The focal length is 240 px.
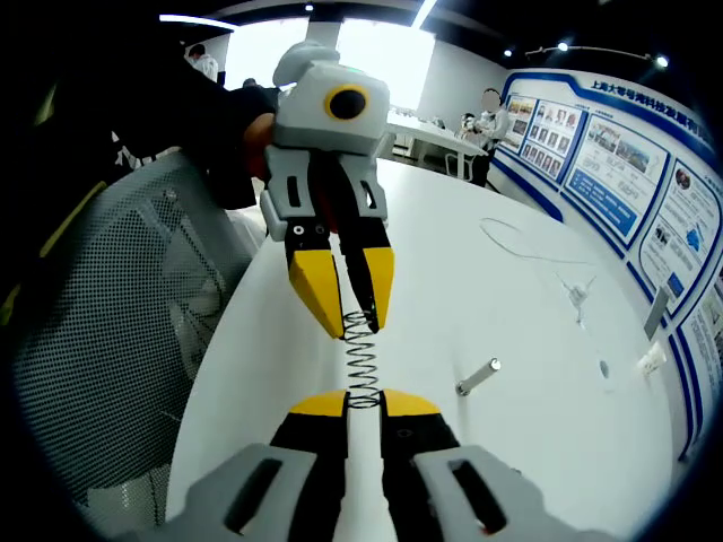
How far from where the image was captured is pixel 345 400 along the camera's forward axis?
0.297ft

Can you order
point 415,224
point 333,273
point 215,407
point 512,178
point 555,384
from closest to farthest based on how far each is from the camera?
point 333,273 < point 215,407 < point 555,384 < point 415,224 < point 512,178

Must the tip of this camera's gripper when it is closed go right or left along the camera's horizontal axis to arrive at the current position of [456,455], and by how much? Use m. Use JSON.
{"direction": "right", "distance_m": 0.022}

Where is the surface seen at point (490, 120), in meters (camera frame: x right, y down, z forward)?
(1.295, -1.642, 1.803)

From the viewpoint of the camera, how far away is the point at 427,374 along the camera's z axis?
0.213 metres

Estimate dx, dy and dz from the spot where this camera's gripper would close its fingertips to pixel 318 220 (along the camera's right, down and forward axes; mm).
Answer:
(-31, -95, 6)

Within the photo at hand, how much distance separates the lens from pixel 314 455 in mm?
51

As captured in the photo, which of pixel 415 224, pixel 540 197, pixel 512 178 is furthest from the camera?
pixel 512 178

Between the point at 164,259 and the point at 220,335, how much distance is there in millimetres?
95

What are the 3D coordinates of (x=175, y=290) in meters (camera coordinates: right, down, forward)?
(-0.186, 0.012, 0.178)

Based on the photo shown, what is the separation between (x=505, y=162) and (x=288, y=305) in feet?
13.623

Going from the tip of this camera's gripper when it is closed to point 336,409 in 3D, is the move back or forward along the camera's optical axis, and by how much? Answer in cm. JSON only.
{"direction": "back", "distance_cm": 4.5}

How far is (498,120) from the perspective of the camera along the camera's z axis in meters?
1.721

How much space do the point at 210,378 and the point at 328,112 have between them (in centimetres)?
22.7

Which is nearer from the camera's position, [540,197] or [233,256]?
[233,256]

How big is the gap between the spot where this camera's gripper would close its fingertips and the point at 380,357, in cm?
9.5

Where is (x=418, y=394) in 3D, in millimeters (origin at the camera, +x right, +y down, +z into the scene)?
(48, 106, 196)

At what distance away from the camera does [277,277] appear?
26.6 cm

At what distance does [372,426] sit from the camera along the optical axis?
16.9cm

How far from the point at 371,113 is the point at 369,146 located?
0.031 m

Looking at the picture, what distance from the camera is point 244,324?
0.213 metres

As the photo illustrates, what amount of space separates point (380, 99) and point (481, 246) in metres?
0.364

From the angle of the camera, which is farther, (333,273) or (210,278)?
(210,278)

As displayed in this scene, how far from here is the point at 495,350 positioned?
0.245m

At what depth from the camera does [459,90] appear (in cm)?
295.9

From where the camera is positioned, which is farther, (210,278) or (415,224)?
(415,224)

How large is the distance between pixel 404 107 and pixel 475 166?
2234 millimetres
